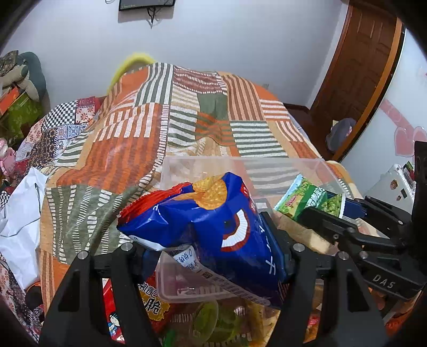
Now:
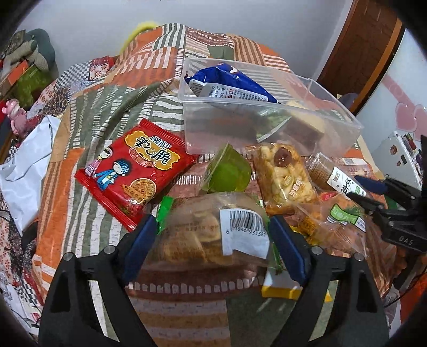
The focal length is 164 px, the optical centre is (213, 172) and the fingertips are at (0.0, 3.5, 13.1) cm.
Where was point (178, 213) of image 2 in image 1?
out of view
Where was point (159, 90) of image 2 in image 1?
[138, 192]
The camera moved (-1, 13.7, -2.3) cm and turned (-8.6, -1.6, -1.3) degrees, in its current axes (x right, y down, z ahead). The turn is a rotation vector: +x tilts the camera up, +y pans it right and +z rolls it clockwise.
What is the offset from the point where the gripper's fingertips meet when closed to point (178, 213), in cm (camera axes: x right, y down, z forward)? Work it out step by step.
Same point in image 1: out of view, so can't triangulate
Estimated depth ≈ 11.1 cm
Right of the camera ≈ -2.5 cm
Down from the camera ≈ 2.9 cm
From the fingertips = (right, down, depth) - fingertips = (-2.5, 2.9, 11.1) - (0.0, 3.5, 13.1) = (-2.5, -0.6, -2.0) cm
If I closed now, would that point be between the fingertips? maybe
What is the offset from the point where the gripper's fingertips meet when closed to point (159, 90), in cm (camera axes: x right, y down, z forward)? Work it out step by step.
Same point in image 1: (138, 192)
Lens distortion: too large to triangulate
Estimated depth ≈ 24.8 cm
Right of the camera ≈ -9.4 cm
Down from the camera ≈ -14.2 cm
From the fingertips = (right, down, depth) - fingertips = (-9.4, -14.2, 24.8) - (0.0, 3.5, 13.1) = (-9.4, -17.7, 11.7) cm
If I closed now, would that point be between the fingertips? no
